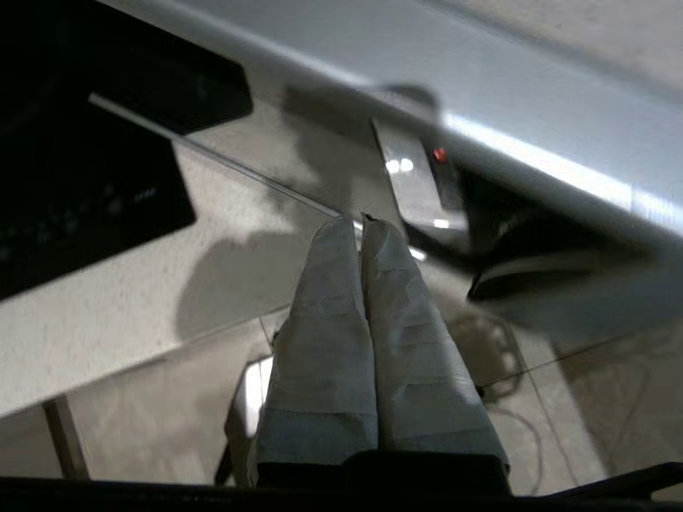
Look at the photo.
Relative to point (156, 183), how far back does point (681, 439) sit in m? 0.723
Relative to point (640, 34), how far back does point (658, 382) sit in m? 0.715
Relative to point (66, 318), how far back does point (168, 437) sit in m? 0.761
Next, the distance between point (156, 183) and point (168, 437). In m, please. 0.972
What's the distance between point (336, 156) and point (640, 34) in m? 0.281
